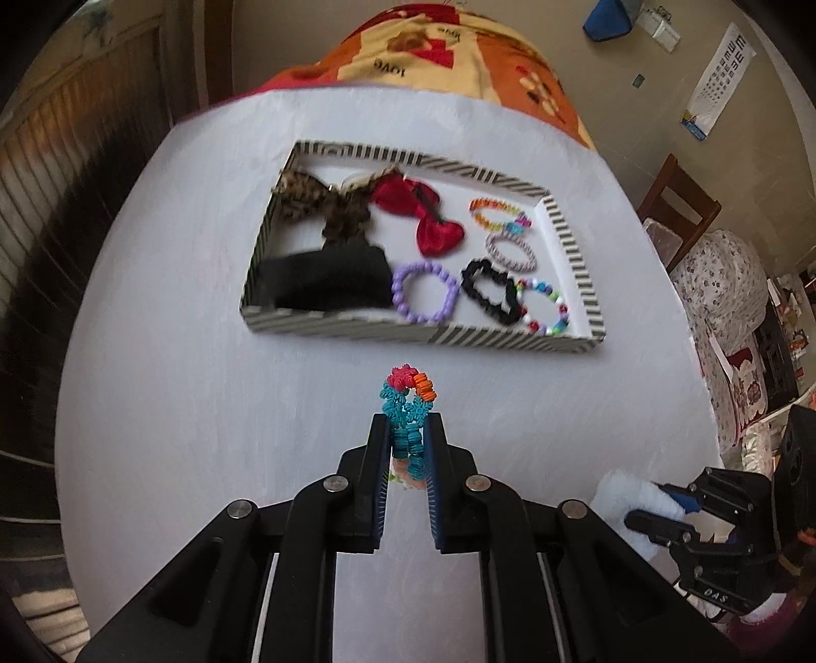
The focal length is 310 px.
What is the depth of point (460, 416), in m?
0.238
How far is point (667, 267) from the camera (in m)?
0.888
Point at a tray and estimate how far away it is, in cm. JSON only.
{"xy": [460, 182], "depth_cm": 35.3}
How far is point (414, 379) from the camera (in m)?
0.133
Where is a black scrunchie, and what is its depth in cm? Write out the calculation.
Pixel: (511, 316)
Endpoints: (467, 266), (522, 314)
Size in pixels = √((522 − 467)² + (314 − 266)²) = 73 px
Physical size ≈ 6.9 cm
Depth = focal length × physical size / size in pixels = 310 × 6.9 / 73 = 29.3 cm
